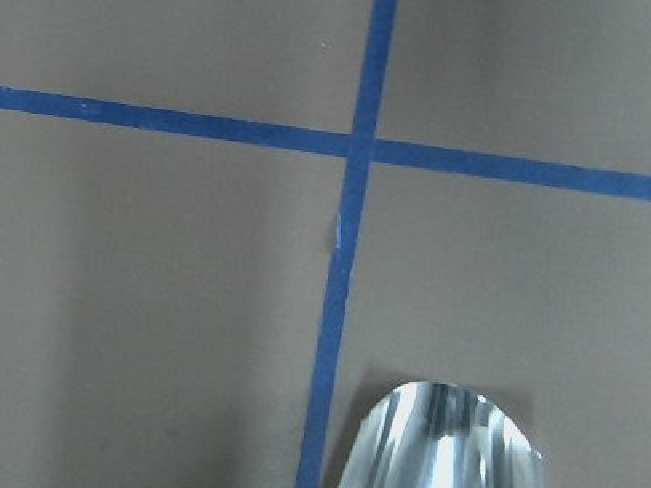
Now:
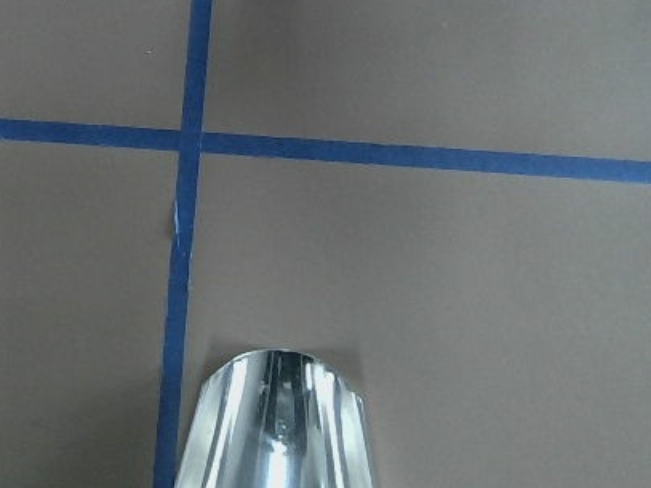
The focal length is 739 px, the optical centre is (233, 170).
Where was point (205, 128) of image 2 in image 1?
[379, 135]
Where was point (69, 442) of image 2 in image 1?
[208, 454]
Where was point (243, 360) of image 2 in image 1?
[406, 391]
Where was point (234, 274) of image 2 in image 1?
[399, 297]
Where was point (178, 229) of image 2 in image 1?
[339, 243]
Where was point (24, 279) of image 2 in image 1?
[170, 282]
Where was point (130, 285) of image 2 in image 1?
[283, 299]
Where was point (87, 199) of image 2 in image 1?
[242, 202]
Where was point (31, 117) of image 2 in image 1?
[186, 108]
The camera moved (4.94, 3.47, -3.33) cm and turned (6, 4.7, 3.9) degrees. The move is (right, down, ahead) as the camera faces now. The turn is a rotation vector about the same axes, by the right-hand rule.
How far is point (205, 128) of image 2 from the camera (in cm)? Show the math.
Match in image 1: (379, 135)
Lens distortion: small
Corrected for the turn = (379, 135) rotated by (-6, -4.7, -3.9) degrees = (317, 205)
Parallax in x = 317 - 205 = 112 px
Pixels from centre = 317 - 233 = 84 px
Depth = (focal length · move right - pixels from centre · move ahead) / parallax = (739 · 4.94 - 84 · (-3.33)) / 112 = (3650.66 - (-279.72)) / 112 = 3930.38 / 112 = 35.1 cm
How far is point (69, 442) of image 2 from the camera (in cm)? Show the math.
Match in image 1: (208, 454)
Lens distortion: small
Corrected for the turn = (208, 454) rotated by (-6, -4.7, -3.9) degrees = (168, 552)
Parallax in y = 552 - 442 = 110 px
Pixels from centre = 552 - 170 = 382 px
Depth = (focal length · move down - pixels from centre · move ahead) / parallax = (739 · 3.47 - 382 · (-3.33)) / 110 = (2564.33 - (-1272.06)) / 110 = 3836.39 / 110 = 34.9 cm
